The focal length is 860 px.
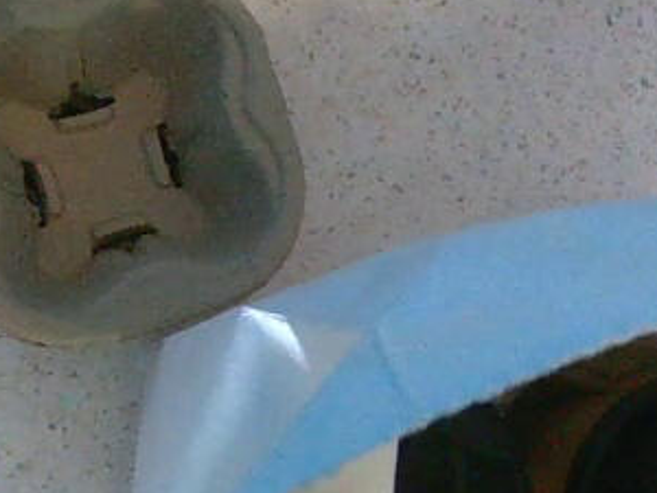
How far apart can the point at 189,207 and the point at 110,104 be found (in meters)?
0.042

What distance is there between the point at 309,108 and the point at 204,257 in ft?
0.372

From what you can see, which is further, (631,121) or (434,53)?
(631,121)

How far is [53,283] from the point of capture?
10.15 inches

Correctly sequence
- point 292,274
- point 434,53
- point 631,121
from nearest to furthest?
point 292,274
point 434,53
point 631,121

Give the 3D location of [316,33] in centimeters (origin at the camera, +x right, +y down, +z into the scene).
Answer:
(-0.5, -8.4, 35.0)

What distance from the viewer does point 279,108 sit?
254 millimetres

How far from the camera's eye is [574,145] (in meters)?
0.380

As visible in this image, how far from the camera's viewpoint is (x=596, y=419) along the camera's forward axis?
254 mm

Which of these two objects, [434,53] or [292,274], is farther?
[434,53]

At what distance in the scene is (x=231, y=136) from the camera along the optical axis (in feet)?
0.839

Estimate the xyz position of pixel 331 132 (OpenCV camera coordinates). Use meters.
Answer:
(0.001, -0.045, 0.346)

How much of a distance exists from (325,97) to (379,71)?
2.7 cm

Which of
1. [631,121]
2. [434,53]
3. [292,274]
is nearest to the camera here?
[292,274]

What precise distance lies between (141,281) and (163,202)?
48 mm

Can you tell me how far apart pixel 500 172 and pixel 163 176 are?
15.3 cm

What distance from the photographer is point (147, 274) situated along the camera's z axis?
24.2cm

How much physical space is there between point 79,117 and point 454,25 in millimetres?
171

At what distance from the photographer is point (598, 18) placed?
39.4 centimetres

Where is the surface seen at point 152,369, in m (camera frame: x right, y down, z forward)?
(-0.064, 0.044, 0.302)

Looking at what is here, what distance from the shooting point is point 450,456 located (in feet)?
0.739

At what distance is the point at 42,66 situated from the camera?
0.836 ft
